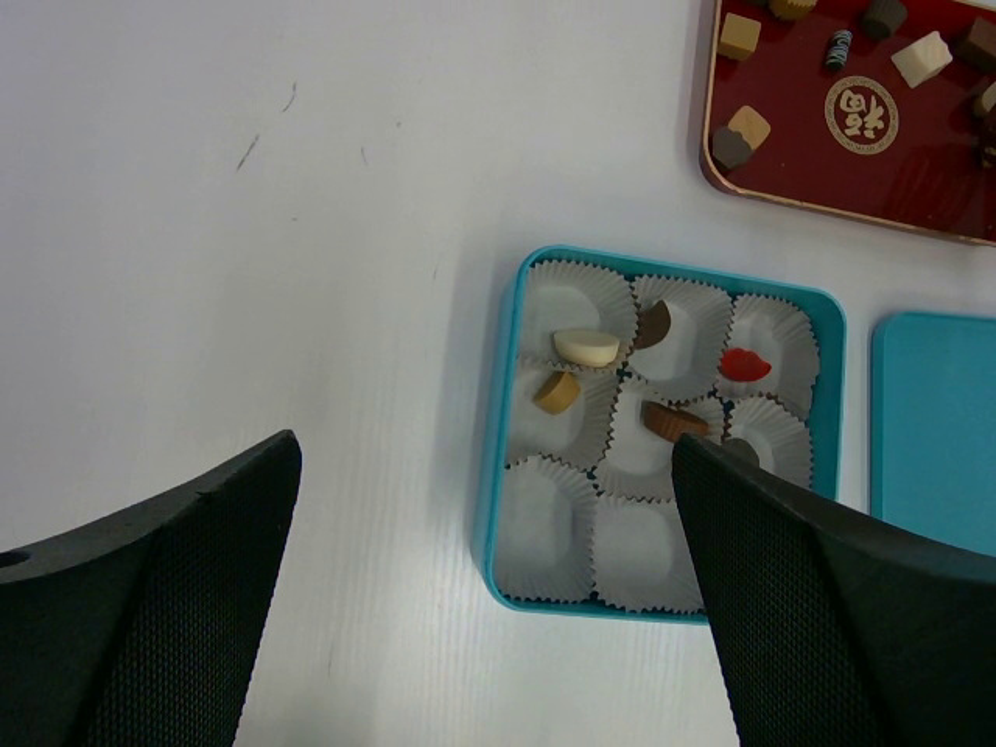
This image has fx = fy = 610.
Operator: If a printer prints this photo starting from its bottom edge, which of the gold emblem or the vacant crinkled paper cup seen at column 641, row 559 gets printed first?
a. the gold emblem b. the vacant crinkled paper cup
Robot: b.
Operator: Quick one: tapping the vacant crinkled paper cup to move it nearer the gold emblem. left or right side, as seen in the image?
a. right b. left
Robot: b.
Operator: Should an alarm that triggers when the vacant crinkled paper cup is left of the gripper in the camera view stay silent?
a. yes b. no
Robot: a.
Operator: If you push the gold emblem toward the centre of the photo, on which side of it are you, left or right?
a. left b. right
Robot: b.
